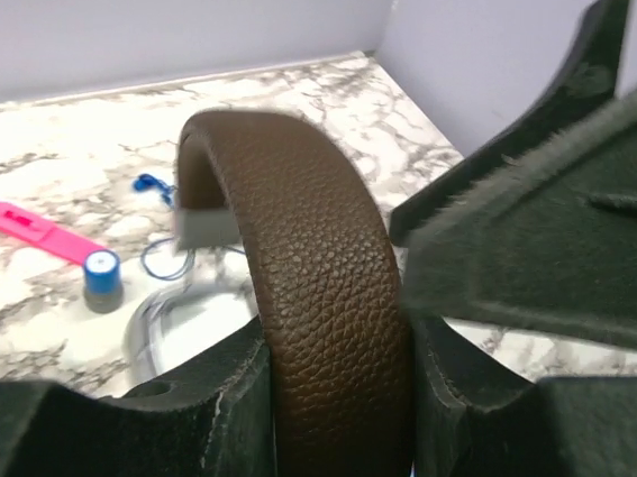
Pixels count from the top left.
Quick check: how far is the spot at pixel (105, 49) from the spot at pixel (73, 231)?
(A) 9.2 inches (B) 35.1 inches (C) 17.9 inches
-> (A)
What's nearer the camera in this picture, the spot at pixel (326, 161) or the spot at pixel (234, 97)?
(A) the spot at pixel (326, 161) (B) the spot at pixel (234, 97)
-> (A)
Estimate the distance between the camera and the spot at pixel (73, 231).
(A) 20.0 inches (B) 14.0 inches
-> (A)
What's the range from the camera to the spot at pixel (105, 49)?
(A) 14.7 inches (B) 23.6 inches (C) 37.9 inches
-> (B)
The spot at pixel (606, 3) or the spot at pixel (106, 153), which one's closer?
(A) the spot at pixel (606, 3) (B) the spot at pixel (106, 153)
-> (A)
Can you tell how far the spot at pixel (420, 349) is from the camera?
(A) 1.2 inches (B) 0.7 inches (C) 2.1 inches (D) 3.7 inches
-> (D)
